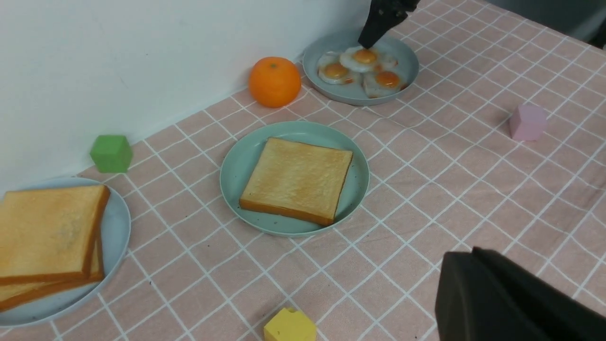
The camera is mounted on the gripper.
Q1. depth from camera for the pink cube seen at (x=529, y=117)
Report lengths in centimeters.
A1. About 60.4 centimeters

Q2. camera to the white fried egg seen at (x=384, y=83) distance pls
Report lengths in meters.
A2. About 0.685 meters

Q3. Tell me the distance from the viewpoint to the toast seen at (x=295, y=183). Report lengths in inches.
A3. About 20.9 inches

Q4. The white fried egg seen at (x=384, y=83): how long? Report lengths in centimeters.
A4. About 7.0 centimeters

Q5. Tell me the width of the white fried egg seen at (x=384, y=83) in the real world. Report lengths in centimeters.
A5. About 4.4 centimeters

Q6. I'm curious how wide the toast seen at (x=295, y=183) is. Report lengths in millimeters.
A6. About 118 millimeters

